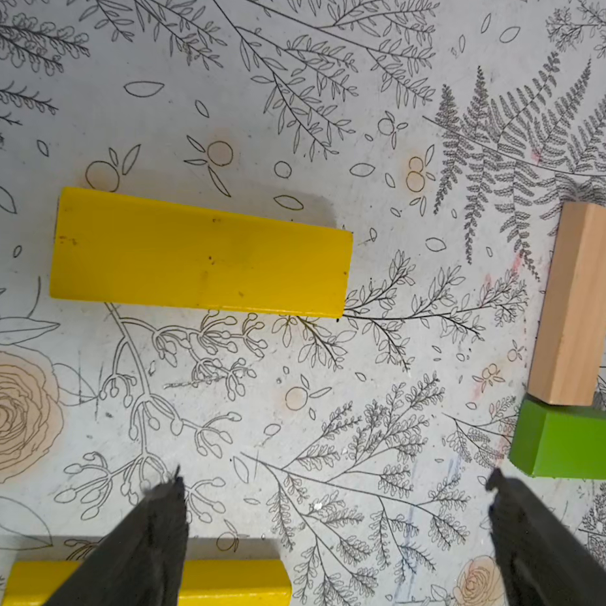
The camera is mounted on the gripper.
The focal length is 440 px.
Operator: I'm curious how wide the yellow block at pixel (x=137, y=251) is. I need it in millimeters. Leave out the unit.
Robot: 28
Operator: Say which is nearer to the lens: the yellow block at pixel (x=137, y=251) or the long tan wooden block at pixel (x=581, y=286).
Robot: yellow block
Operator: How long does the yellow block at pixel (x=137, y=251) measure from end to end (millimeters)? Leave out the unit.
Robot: 88
